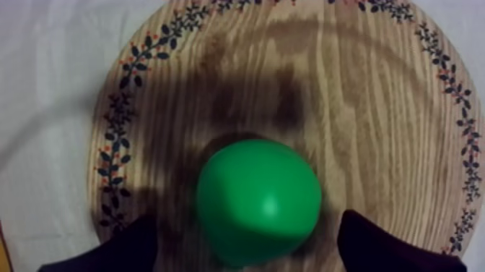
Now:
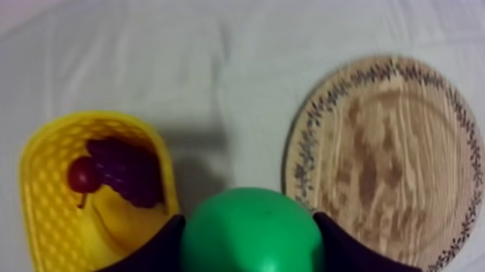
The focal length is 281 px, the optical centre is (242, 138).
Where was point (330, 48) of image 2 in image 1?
out of view
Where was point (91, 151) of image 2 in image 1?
out of view
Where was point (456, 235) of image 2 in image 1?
out of view
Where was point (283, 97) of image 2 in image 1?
[95, 43]
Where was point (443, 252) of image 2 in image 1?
out of view
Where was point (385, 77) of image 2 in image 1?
out of view
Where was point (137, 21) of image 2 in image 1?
out of view
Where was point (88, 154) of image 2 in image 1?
out of view
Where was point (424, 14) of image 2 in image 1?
out of view
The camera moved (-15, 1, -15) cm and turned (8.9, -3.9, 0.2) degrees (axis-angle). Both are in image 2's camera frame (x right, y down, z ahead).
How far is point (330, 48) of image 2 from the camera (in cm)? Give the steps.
In image 1: out of view, so can't triangulate
Depth ≈ 34.7 cm
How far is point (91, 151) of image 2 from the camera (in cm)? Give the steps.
In image 1: out of view, so can't triangulate
Depth ≈ 31.6 cm
